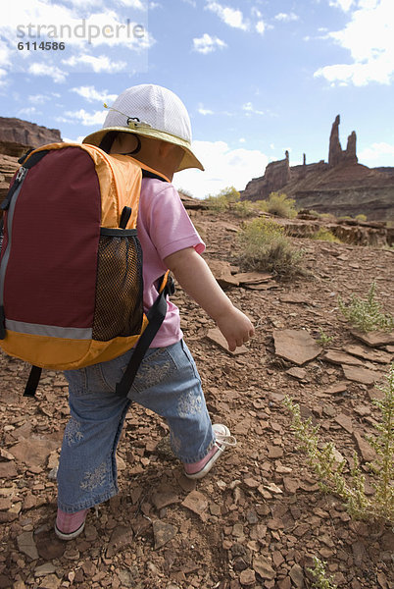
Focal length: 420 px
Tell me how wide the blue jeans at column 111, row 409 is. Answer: 0.261 m
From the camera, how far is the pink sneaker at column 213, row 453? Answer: 0.934 m
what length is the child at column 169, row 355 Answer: 0.827 m
